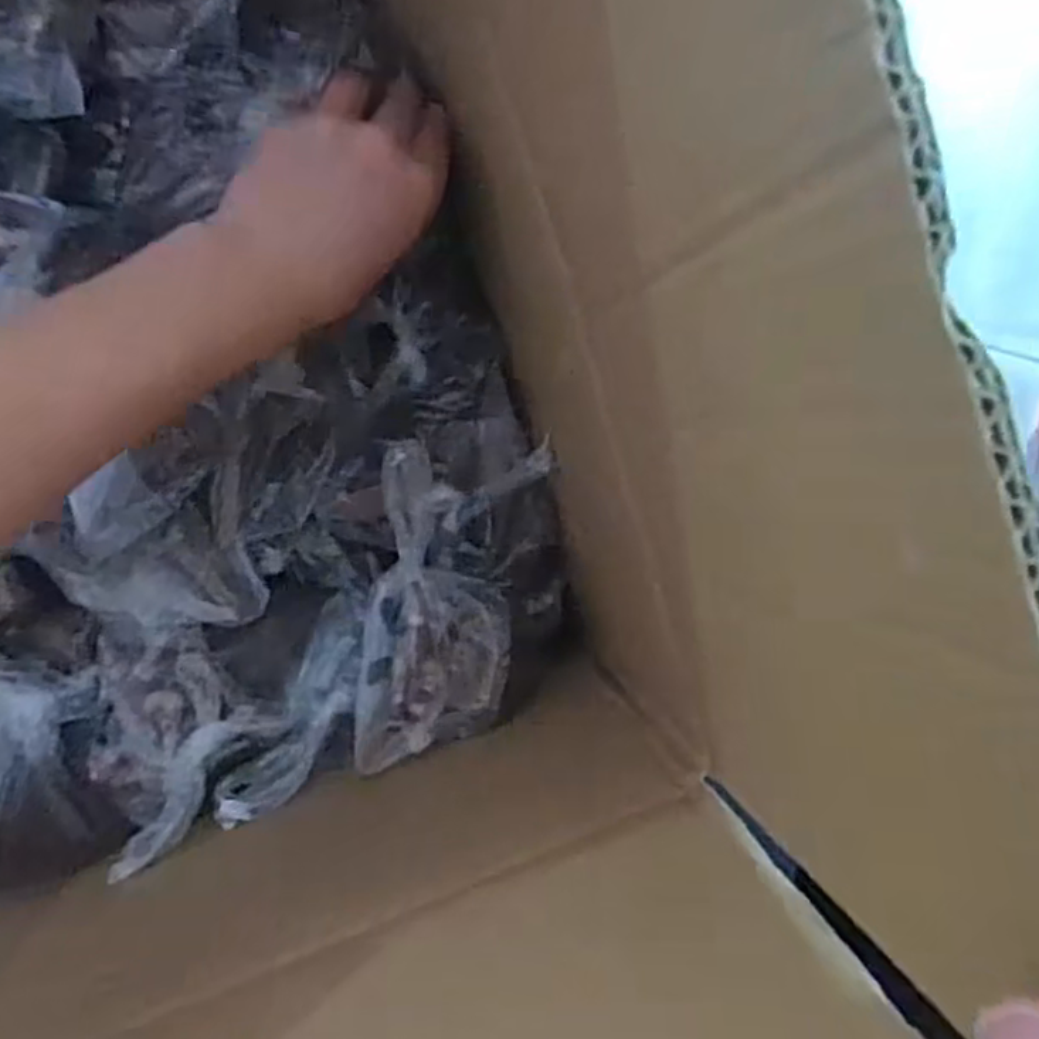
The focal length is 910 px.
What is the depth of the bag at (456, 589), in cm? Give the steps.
Edges: (416, 440), (377, 773)
Actual size ≈ 15.6 cm
Size in the image = √((416 - 377)² + (773 - 440)²) = 335 px
Depth = focal length × actual size / size in the image = 910 × 15.6 / 335 = 42.4 cm
